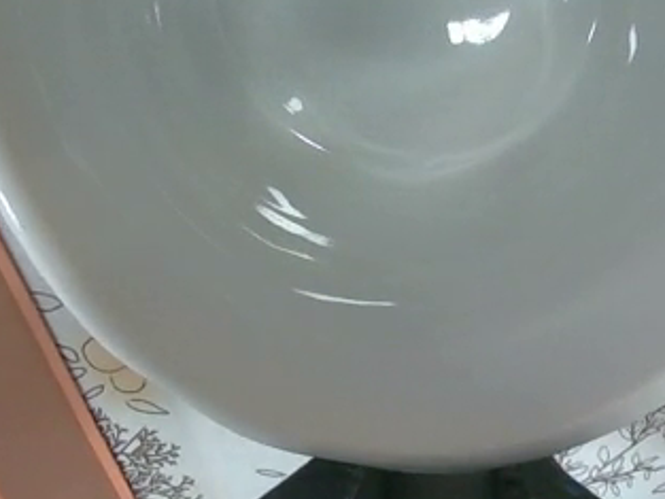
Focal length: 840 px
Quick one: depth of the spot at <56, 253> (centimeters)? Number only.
8.9
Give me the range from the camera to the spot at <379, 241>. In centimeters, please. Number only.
13.0
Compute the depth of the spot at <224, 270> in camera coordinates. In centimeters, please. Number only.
10.7
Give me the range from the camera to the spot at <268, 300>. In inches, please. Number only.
4.2
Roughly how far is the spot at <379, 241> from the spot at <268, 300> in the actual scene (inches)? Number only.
1.1
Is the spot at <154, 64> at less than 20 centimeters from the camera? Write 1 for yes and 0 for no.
1
